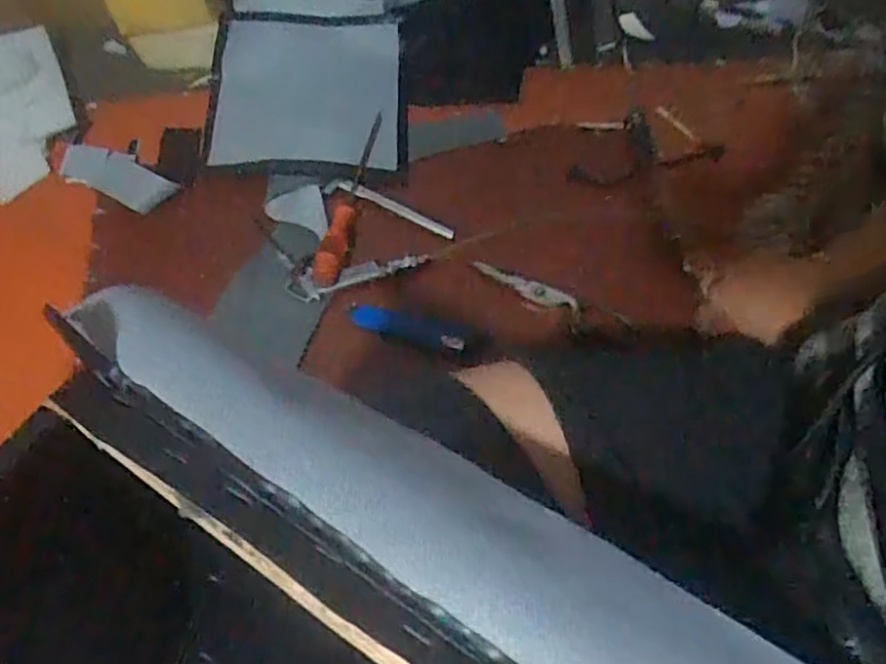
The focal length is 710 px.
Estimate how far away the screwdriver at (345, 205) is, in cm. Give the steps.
Opposite edges: (381, 116), (320, 287)
Physical size across the line of sight ≈ 21.9 cm
Size in pixels = √((381 - 320)² + (287 - 116)²) = 182 px
Depth = focal length × physical size / size in pixels = 710 × 21.9 / 182 = 85.4 cm
